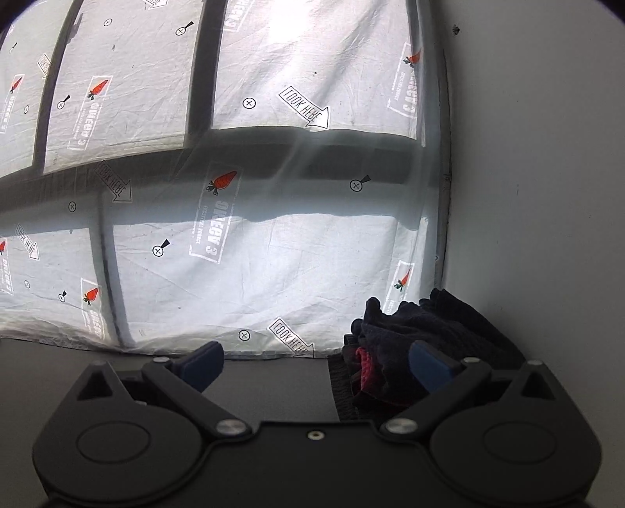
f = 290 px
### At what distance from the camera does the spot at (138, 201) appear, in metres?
0.57 metres from the camera.

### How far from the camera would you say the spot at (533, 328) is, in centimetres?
Close to 38 centimetres.

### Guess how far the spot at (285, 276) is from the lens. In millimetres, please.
Approximately 681 millimetres.

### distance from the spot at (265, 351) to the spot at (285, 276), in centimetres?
Straight line: 20 centimetres.

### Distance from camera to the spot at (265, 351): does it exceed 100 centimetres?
No.

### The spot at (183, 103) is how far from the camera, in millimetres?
541 millimetres or so.

